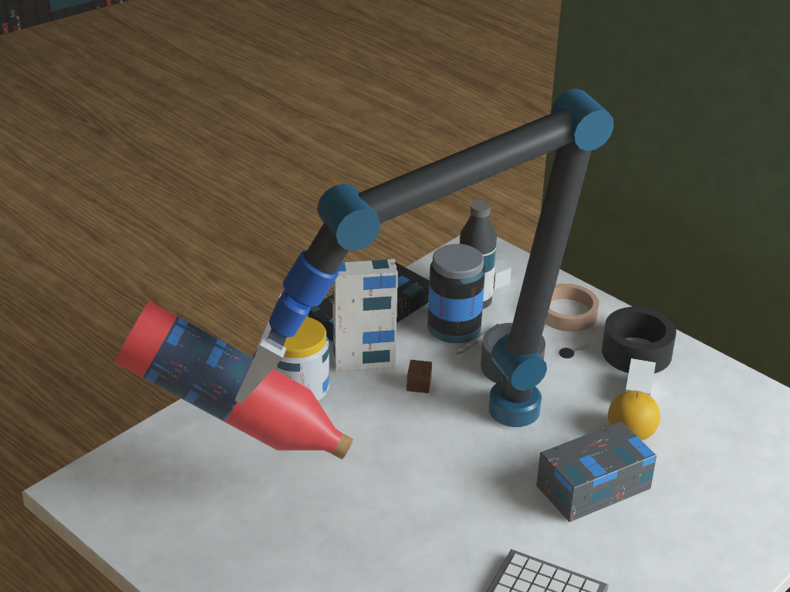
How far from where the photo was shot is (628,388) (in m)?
1.972

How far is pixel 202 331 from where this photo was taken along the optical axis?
67.89 inches

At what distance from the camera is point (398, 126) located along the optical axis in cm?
416.9

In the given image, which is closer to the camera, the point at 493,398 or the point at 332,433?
the point at 332,433

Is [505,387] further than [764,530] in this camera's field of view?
Yes

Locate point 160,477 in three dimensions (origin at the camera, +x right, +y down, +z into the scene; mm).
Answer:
(-315, 244, 1854)

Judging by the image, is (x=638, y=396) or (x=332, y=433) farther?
(x=638, y=396)

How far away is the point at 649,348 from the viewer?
2.025m

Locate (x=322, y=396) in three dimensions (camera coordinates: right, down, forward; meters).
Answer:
(-0.105, 0.145, 1.983)

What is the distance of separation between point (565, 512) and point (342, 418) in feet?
1.163

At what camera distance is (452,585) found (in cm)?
171.0

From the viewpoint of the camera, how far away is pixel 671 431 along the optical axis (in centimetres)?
195.1

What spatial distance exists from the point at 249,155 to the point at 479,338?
204.1 centimetres

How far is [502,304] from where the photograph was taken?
2189mm

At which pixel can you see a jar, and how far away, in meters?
[456,293], 2.042 meters

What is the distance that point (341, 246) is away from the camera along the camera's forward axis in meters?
1.621

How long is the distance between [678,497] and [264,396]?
57.6 cm

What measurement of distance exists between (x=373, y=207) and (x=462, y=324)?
50.3 cm

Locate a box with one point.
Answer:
[595, 471]
